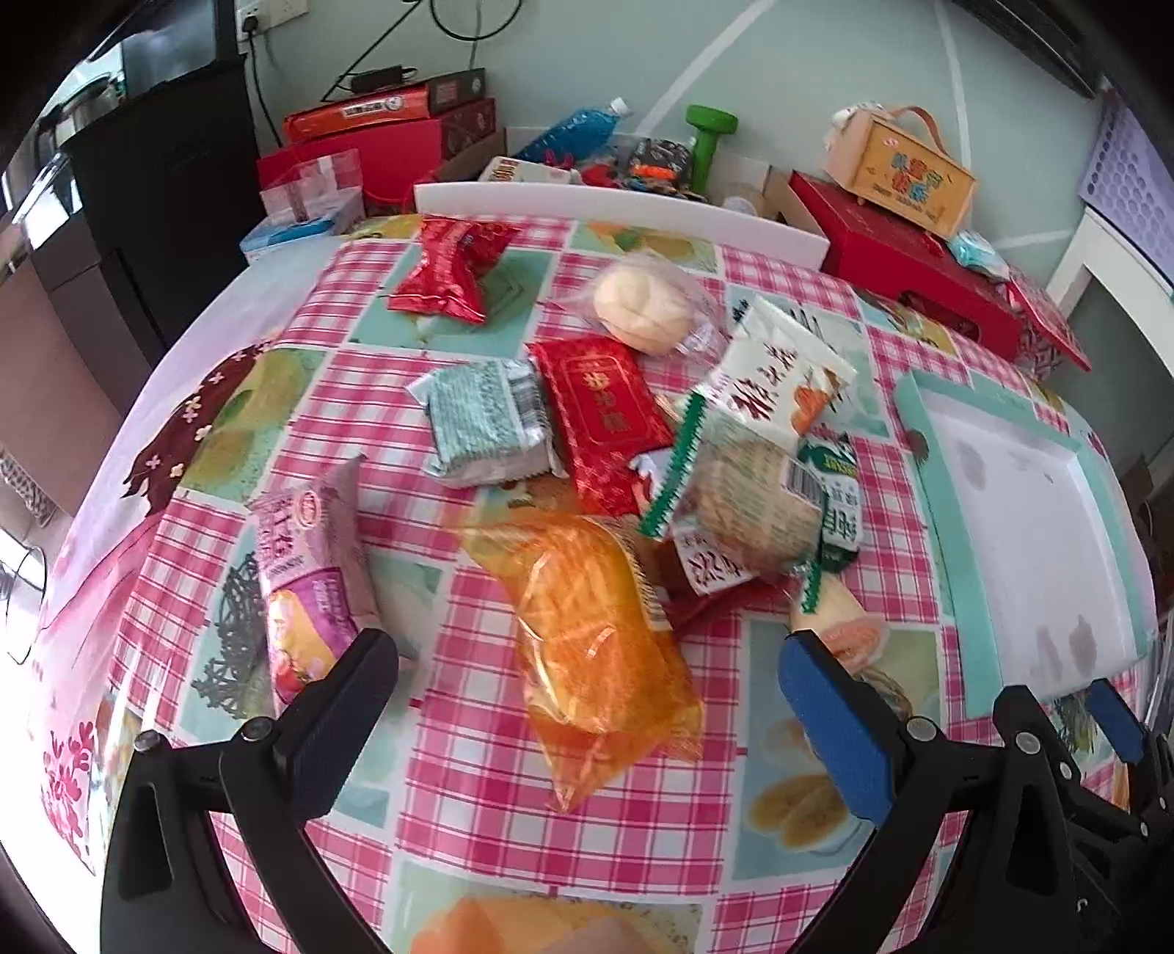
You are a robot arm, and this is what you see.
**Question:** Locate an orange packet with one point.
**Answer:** 594,630

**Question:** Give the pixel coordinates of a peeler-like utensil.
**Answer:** I don't see a peeler-like utensil.

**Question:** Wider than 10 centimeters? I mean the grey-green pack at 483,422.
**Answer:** no

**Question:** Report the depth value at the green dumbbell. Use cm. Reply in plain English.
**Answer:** Somewhere near 46.7 centimeters.

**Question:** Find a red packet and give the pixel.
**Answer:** 602,418

